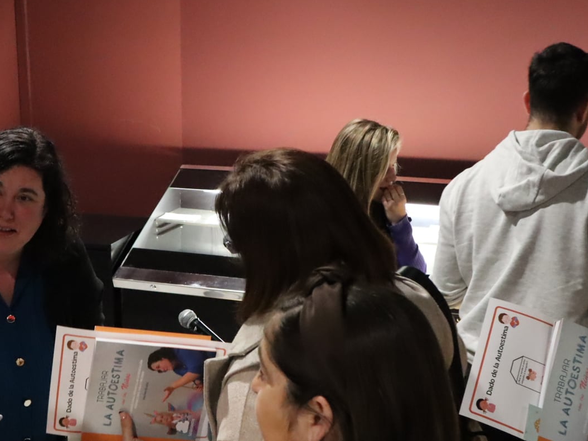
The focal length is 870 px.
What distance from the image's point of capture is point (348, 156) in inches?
117

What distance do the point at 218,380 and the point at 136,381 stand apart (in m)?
0.19

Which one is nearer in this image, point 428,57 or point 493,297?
point 493,297

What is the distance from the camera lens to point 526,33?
153 inches

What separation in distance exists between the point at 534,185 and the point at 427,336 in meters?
1.51

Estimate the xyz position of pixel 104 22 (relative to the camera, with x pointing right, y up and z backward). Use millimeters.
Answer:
(-907, 944, -4123)

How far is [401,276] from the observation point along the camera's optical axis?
6.11ft

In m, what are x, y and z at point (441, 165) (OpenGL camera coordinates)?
(0.67, 0.25, -4.07)

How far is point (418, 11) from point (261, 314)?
264 cm

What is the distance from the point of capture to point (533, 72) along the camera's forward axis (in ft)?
8.96

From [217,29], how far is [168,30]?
236 mm

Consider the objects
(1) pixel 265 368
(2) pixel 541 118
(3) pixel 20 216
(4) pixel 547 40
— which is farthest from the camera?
(4) pixel 547 40

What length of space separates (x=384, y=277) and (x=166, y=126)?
2709 mm

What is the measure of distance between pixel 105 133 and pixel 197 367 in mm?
2753

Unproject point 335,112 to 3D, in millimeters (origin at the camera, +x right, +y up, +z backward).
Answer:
(192, 505, -4106)

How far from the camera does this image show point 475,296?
2748 millimetres

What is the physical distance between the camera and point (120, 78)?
418 cm

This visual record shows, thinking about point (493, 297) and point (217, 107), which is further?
point (217, 107)

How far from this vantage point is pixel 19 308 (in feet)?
6.89

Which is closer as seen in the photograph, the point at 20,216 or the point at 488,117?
the point at 20,216

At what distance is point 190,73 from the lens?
4.20 metres

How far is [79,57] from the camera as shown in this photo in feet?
13.7

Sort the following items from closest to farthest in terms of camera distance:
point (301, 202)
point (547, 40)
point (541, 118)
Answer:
point (301, 202) < point (541, 118) < point (547, 40)
